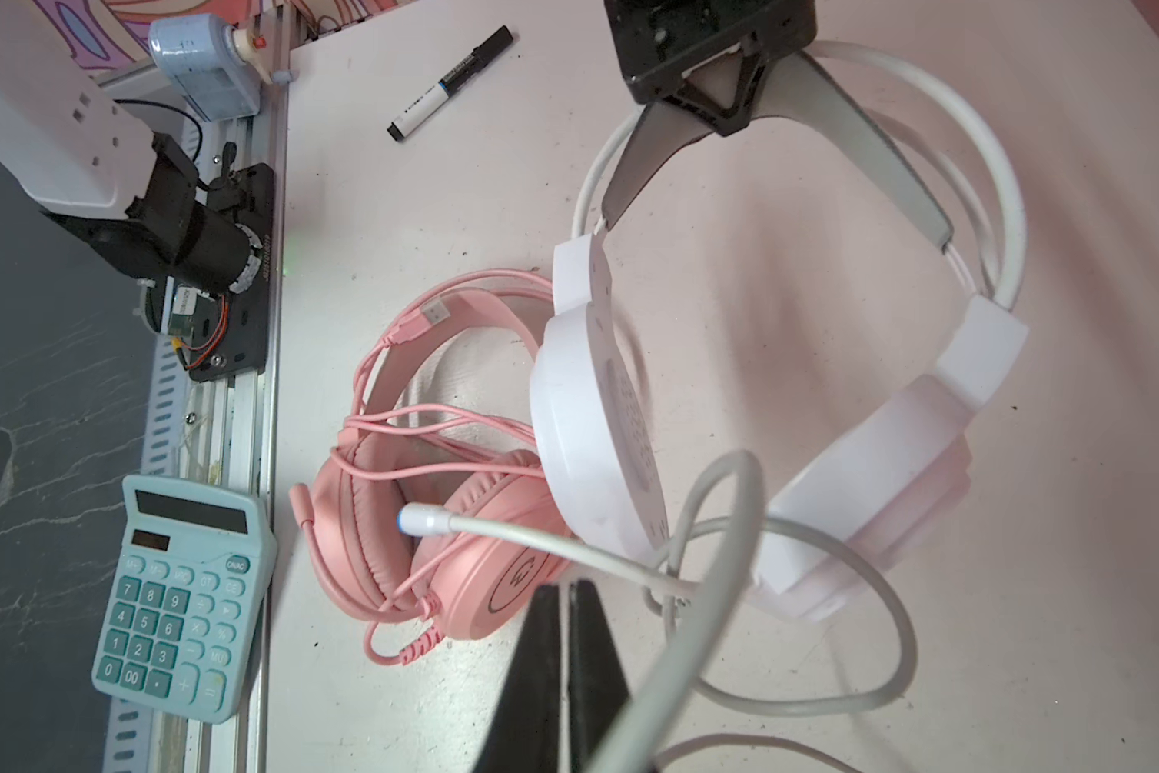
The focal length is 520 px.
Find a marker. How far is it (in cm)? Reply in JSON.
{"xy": [500, 39], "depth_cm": 49.0}
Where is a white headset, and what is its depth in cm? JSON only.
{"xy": [890, 475], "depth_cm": 14.2}
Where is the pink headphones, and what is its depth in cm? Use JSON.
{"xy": [454, 581], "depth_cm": 26.1}
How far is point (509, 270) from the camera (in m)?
0.399
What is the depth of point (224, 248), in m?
0.443
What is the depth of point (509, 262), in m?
0.425
